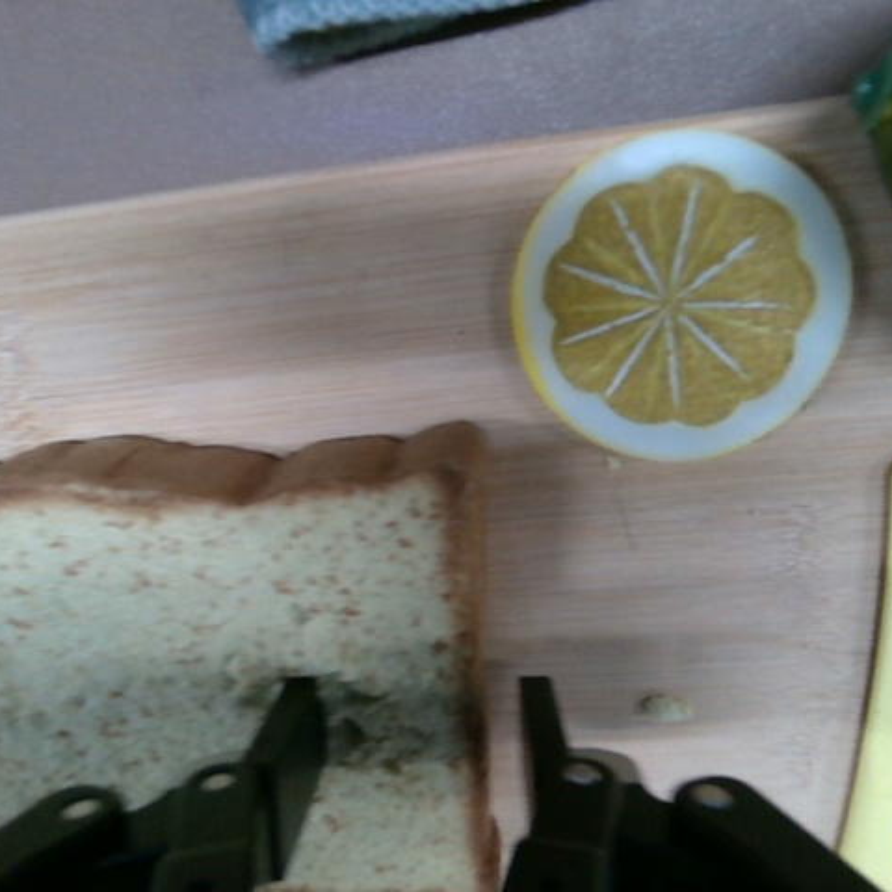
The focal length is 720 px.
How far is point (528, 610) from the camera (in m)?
0.157
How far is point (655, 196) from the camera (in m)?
0.121
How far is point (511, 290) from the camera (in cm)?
13.0
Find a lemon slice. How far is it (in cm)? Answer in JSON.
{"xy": [684, 279], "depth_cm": 12.6}
